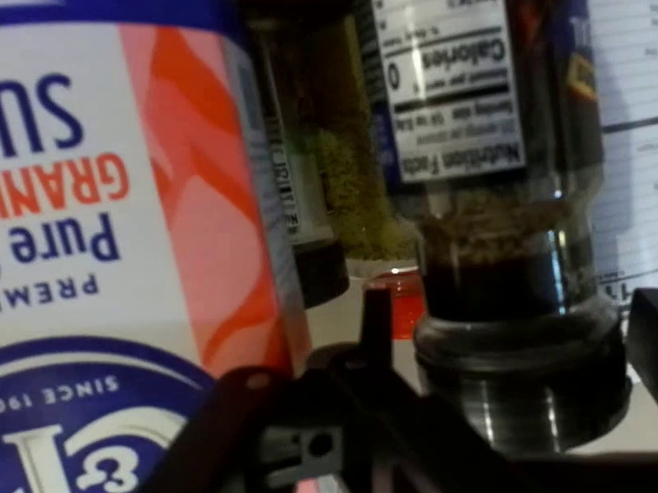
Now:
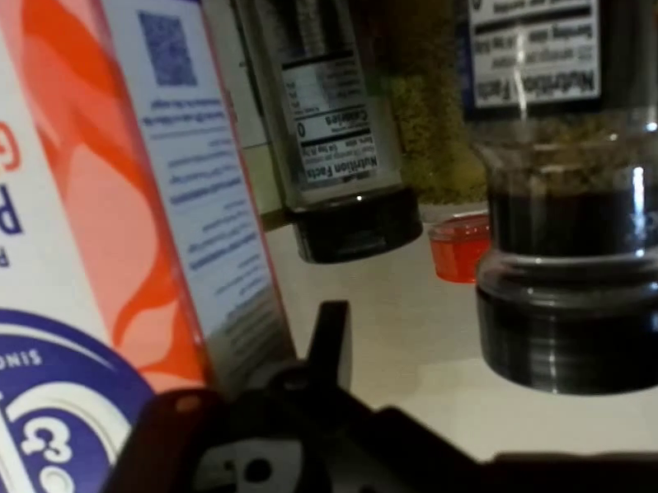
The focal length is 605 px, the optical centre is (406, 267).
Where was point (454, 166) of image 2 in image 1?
[383, 224]
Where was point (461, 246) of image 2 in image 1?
[394, 302]
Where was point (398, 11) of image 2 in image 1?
[329, 72]
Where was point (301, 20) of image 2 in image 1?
hidden
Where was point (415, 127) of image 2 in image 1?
[346, 184]
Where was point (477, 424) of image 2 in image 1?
hidden
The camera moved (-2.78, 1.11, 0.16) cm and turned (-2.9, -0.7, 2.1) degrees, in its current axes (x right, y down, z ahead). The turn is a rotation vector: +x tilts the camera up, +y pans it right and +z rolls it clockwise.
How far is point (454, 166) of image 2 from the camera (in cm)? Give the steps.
Same point in image 1: (383, 224)
Lens distortion: small
With the camera's turn undone = (383, 224) rotated by (2.9, 0.7, -2.1) degrees = (388, 194)
Shift in x = 388 - 454 = -66 px
Pixels from centre = 388 - 406 = -18 px
Depth = (focal length * move right - pixels from centre * move ahead) / shift = (605 * (-2.78) - (-18) * 0.16) / (-66) = (-1681.9 - (-2.88)) / (-66) = -1679.02 / (-66) = 25.4 cm
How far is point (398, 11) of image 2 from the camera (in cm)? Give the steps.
Same point in image 1: (329, 72)
Lens distortion: small
With the camera's turn undone = (329, 72) rotated by (2.9, 0.7, -2.1) degrees = (327, 41)
Shift in x = 327 - 398 = -71 px
Pixels from centre = 327 - 406 = -79 px
Depth = (focal length * move right - pixels from centre * move ahead) / shift = (605 * (-2.78) - (-79) * 0.16) / (-71) = (-1681.9 - (-12.64)) / (-71) = -1669.26 / (-71) = 23.5 cm
